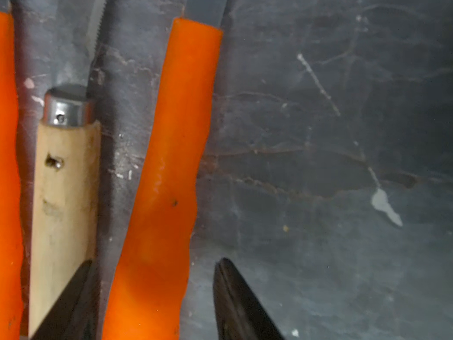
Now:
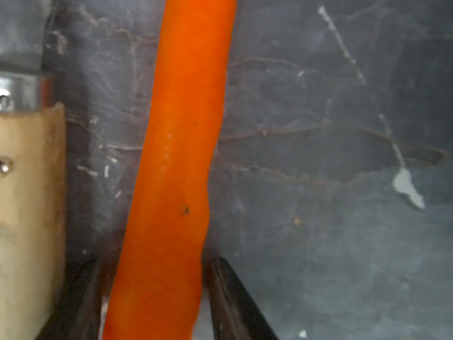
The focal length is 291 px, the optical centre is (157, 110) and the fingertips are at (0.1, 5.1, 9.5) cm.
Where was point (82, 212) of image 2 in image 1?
[110, 206]
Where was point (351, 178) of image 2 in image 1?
[332, 194]
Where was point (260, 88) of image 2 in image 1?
[251, 115]
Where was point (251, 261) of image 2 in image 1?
[247, 261]
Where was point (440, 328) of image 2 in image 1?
out of view
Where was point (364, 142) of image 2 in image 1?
[342, 164]
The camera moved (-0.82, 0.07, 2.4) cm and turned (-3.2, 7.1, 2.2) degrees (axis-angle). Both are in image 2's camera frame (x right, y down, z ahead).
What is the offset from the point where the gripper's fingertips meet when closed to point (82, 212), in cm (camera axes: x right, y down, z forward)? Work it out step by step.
Match in image 1: (110, 206)
Lens distortion: small
With the camera's turn undone = (110, 206) rotated by (3.2, -7.1, -2.2) degrees = (77, 193)
Disparity in y = 193 - 212 = -19 px
Pixels from centre = 193 - 110 = 83 px
Depth = (focal length · move down - pixels from centre · move ahead) / disparity = (291 · 0.07 - 83 · 2.4) / (-19) = (20.37 - 199.2) / (-19) = -178.83 / (-19) = 9.4 cm
Right of the camera ≈ -2.4 cm
Down from the camera ≈ 3.1 cm
From the fingertips = (right, down, depth) - fingertips = (-2.4, 3.1, 9.4) - (0.1, 5.1, 9.5) = (-2.5, -2.0, -0.1) cm
If I closed now, would that point be between the fingertips? no
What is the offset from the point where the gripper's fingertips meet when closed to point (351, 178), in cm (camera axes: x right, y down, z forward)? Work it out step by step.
Match in image 1: (332, 194)
Lens distortion: small
With the camera's turn undone = (332, 194) rotated by (3.2, -7.1, -2.2) degrees = (287, 166)
Disparity in x = 287 - 351 = -64 px
Pixels from centre = 287 - 157 = 130 px
Depth = (focal length · move right - pixels from centre · move ahead) / disparity = (291 · (-0.82) - 130 · 2.4) / (-64) = (-238.62 - 312) / (-64) = -550.62 / (-64) = 8.6 cm
Right of the camera = (x - centre x) · depth / focal length = (351 - 157) · 8.6 / 291 = 5.7 cm
Down from the camera = (y - centre y) · depth / focal length = (178 - 110) · 8.6 / 291 = 2.0 cm
From the fingertips = (right, down, depth) - fingertips = (5.7, 2.0, 8.6) - (0.1, 5.1, 9.5) = (5.6, -3.1, -0.9) cm
If I closed now, would that point be between the fingertips? no
